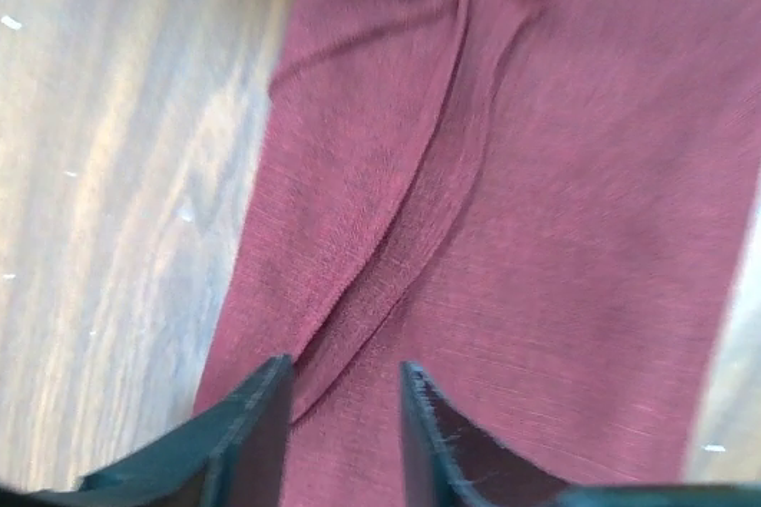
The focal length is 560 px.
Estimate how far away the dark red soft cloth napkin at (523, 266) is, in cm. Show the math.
True span: about 17.5 cm
Opposite edges: (251, 202), (721, 313)
Apparent span = sqrt((721 - 251)^2 + (313 - 202)^2) = 483 px
Distance = focal length * true span / apparent span = 560 * 17.5 / 483 = 20.3 cm
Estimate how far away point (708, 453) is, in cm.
20.9
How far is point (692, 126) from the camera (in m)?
0.19
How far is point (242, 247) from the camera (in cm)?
22.0
